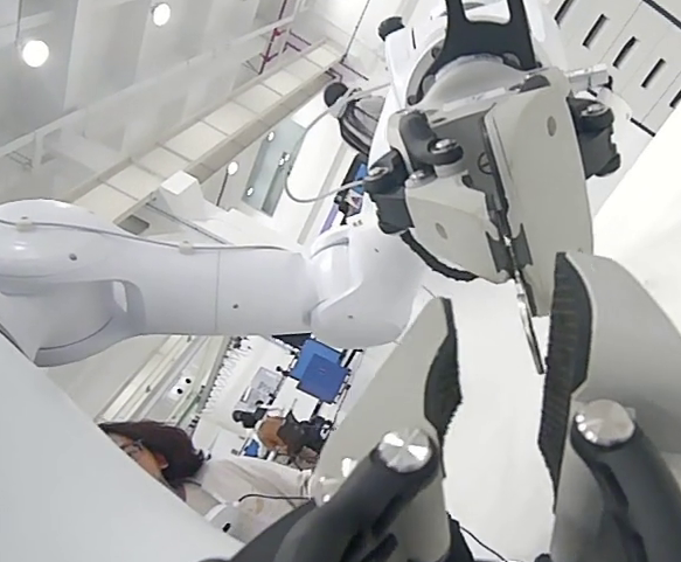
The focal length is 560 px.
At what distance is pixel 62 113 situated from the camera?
5181mm

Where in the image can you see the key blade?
(528, 317)

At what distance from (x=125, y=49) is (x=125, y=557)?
5.703 meters

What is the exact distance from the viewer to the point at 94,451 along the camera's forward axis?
0.390m

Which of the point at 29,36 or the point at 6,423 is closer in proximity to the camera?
the point at 6,423

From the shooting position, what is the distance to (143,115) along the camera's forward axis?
592.9cm

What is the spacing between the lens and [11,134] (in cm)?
486.7

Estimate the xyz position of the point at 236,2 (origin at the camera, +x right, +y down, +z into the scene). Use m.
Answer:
(-1.019, -2.875, 6.151)

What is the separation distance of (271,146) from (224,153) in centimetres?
53.4

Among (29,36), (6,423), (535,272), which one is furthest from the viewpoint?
(29,36)

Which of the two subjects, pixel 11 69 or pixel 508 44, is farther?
pixel 11 69

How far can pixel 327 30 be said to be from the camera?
667.7 cm

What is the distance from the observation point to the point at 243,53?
21.783ft

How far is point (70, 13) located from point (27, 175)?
1379mm

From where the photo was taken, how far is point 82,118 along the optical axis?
17.515ft

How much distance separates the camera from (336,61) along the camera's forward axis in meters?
6.781

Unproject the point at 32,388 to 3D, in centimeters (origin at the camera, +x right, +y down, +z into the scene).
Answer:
(-19.1, 6.9, 39.2)

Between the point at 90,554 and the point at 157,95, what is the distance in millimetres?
6143
